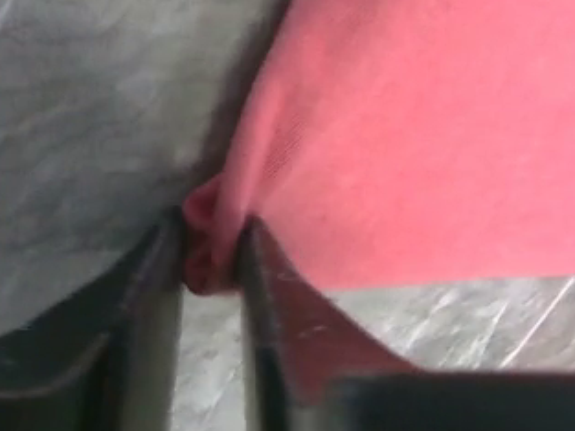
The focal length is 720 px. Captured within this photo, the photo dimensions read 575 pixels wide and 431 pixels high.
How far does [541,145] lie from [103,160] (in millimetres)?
117

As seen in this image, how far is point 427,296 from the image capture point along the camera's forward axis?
0.773 feet

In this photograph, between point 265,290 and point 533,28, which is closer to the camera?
point 265,290

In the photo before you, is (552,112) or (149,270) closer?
(149,270)

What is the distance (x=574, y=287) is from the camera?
30.8 cm

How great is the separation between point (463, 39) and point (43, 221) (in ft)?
0.315

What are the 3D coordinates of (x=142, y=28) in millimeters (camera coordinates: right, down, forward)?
(-25, -33, 121)

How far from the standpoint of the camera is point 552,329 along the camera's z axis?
0.320m

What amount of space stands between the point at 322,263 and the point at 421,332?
0.302 ft

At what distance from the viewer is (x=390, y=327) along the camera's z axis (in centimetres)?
23.3

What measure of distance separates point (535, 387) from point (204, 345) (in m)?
0.152

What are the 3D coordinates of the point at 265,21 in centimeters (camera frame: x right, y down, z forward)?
(-0.4, -3.8, 13.7)

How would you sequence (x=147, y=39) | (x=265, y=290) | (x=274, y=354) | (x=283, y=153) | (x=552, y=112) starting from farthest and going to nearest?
1. (x=552, y=112)
2. (x=283, y=153)
3. (x=147, y=39)
4. (x=265, y=290)
5. (x=274, y=354)

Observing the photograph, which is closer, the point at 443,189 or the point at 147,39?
the point at 147,39

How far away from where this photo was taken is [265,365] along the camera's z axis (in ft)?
0.261

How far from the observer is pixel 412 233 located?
0.595 feet

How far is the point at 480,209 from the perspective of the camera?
0.628ft

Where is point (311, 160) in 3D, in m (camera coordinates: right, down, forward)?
(0.005, -0.012, 0.150)

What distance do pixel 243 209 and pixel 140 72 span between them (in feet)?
0.116

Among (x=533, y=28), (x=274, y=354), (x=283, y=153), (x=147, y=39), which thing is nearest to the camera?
(x=274, y=354)

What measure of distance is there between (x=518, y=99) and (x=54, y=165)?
11.3 cm

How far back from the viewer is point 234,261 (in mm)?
150

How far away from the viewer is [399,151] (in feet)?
0.537
